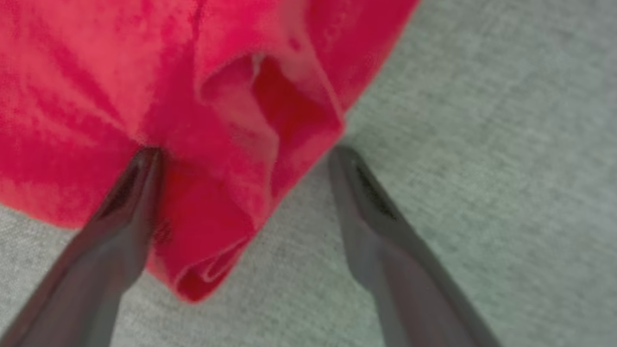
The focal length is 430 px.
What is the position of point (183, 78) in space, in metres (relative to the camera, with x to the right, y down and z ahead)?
(-0.025, -0.019, 0.079)

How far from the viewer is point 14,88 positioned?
79 mm

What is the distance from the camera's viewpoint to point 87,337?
6.3cm

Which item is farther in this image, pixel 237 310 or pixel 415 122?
pixel 237 310

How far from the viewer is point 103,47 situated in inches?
3.00

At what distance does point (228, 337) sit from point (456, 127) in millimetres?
74

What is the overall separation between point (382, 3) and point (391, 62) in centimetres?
1.1

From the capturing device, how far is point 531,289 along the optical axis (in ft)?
0.332

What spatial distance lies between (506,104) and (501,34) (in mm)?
13

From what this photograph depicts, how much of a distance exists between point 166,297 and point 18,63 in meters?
0.065

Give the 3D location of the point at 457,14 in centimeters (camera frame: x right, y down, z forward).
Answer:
(2.6, -2.8, 7.7)

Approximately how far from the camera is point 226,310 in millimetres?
105

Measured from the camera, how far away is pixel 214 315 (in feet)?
0.347

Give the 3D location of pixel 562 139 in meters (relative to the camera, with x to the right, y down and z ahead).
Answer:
(0.048, -0.007, 0.087)

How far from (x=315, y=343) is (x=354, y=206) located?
4.4 cm

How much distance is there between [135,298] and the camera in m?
0.104

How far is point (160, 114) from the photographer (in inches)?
3.26

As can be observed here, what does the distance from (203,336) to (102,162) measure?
52 mm

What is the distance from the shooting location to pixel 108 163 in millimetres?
88

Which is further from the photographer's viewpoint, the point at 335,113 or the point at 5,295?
the point at 5,295

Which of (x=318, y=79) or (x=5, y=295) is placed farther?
(x=5, y=295)
